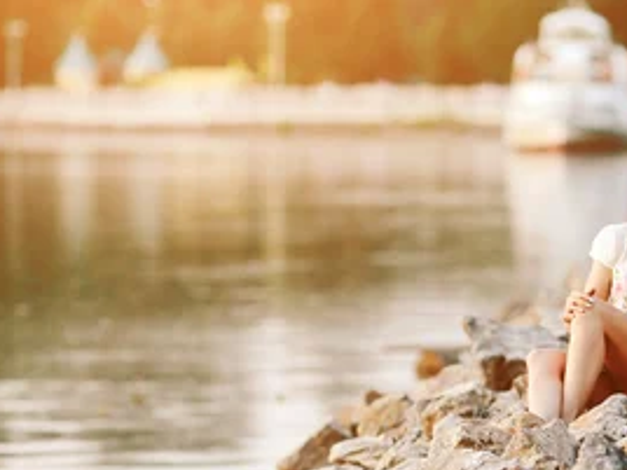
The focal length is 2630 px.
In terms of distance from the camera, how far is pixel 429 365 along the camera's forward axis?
1643 centimetres

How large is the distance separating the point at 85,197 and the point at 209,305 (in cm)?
1908

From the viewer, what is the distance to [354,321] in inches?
797

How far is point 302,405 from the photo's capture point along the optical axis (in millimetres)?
15117

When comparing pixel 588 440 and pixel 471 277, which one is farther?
pixel 471 277

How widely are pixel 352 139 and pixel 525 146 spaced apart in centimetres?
1410

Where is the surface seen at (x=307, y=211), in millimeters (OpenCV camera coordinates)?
(-80, -323, 36372)

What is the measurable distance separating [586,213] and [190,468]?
914 inches

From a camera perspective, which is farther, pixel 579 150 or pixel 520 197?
pixel 579 150

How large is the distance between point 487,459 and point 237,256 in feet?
65.4

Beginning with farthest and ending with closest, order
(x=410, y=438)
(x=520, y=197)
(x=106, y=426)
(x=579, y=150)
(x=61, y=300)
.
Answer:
(x=579, y=150)
(x=520, y=197)
(x=61, y=300)
(x=106, y=426)
(x=410, y=438)

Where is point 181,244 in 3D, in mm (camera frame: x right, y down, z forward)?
(-1469, 105, 29346)

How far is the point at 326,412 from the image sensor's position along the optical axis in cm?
1471

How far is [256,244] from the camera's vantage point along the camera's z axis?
96.6 ft

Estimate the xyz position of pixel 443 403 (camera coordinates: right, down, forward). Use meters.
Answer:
(0.51, 0.67, 10.39)

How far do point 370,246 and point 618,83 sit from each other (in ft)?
123

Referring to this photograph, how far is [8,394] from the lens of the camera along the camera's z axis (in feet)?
50.9

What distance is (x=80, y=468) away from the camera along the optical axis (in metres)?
12.5

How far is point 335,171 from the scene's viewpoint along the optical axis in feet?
171

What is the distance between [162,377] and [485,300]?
20.6ft

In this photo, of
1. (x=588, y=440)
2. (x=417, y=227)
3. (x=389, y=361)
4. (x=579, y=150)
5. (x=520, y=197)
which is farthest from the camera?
(x=579, y=150)

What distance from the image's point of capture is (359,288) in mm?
23332

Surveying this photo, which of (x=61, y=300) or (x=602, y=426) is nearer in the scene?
(x=602, y=426)
